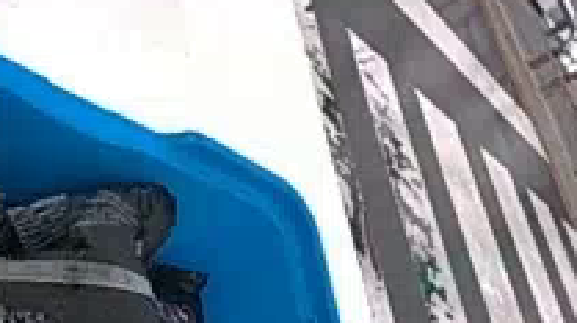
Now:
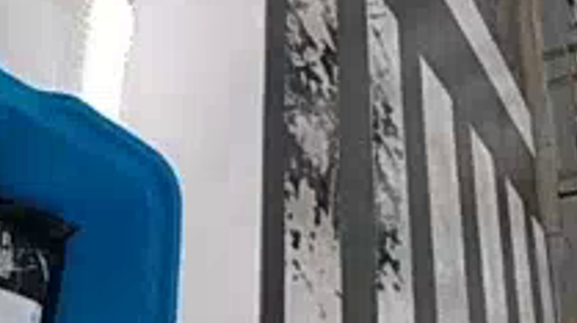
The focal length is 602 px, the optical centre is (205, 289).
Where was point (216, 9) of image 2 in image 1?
[266, 57]
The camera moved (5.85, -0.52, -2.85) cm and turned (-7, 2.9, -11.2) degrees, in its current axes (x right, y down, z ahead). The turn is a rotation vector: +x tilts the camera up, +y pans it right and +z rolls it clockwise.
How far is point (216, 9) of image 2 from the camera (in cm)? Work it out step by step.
Same point in image 1: (266, 57)
Lens distortion: small
Corrected for the turn = (266, 57) rotated by (7, -2.9, 11.2) degrees = (291, -15)
Shift in x = 291 - 216 = 75 px
Pixels from centre = 291 - 205 = 86 px
Depth = (focal length * move right - pixels from centre * move ahead) / shift = (602 * 5.85 - 86 * (-2.85)) / 75 = (3521.7 - (-245.1)) / 75 = 3766.8 / 75 = 50.2 cm
